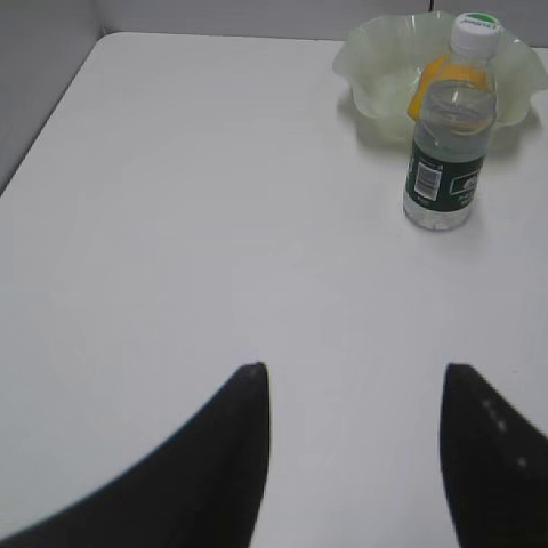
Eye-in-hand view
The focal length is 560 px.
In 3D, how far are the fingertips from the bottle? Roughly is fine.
0.32m
